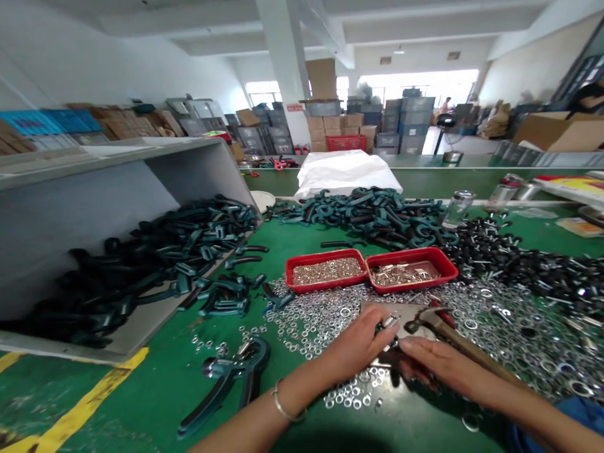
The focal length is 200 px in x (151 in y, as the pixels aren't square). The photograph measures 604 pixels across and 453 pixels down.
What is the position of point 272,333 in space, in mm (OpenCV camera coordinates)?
(-60, 302, 427)

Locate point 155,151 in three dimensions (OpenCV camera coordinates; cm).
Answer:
(-27.8, -19.7, 48.2)

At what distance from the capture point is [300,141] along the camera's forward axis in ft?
14.968

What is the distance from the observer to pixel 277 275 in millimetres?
589

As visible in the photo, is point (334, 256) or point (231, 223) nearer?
point (334, 256)

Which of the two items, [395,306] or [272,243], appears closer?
[395,306]

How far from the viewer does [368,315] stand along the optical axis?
0.900 feet

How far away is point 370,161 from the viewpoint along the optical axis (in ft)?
2.938

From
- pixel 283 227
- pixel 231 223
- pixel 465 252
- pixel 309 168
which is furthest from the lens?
pixel 309 168

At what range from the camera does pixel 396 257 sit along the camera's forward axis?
18.80 inches

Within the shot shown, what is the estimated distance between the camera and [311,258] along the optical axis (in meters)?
0.550

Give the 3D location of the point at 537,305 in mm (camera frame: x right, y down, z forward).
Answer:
(524, 240, 317)

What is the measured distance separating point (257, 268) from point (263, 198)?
2.025 ft

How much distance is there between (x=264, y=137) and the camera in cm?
484.0

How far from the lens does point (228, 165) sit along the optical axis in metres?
0.682

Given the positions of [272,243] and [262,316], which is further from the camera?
[272,243]

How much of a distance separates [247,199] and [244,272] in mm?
363

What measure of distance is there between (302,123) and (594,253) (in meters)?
4.536

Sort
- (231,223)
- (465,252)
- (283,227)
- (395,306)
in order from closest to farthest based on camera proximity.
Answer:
(395,306)
(465,252)
(231,223)
(283,227)

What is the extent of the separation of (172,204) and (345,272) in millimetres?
633

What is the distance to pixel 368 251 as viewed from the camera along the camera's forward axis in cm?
60.1

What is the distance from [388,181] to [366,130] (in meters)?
4.059

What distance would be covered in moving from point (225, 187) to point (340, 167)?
482mm
